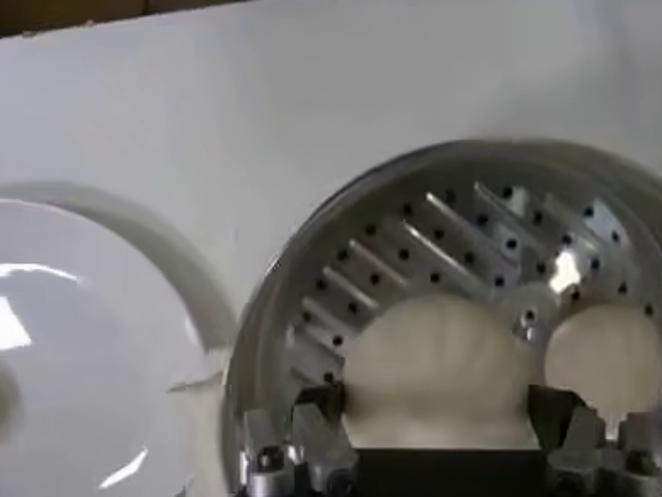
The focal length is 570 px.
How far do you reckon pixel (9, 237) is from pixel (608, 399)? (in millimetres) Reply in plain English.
The estimated distance from pixel (608, 399) to pixel (9, 237) is 463 mm.
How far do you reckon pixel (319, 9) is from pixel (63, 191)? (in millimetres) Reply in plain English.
The estimated distance from pixel (63, 191) to pixel (319, 9) is 253 mm.
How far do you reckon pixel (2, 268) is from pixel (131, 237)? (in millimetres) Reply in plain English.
The estimated distance from pixel (131, 237) to pixel (2, 268) is 104 mm.
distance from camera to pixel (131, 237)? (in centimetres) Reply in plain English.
Pixel (131, 237) sits 49.2 cm from the camera.
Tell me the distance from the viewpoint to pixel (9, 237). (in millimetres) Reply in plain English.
From the lens, pixel (9, 237) is about 488 mm away.
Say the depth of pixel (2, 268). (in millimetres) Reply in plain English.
Pixel (2, 268) lies at roughly 495 mm from the camera.
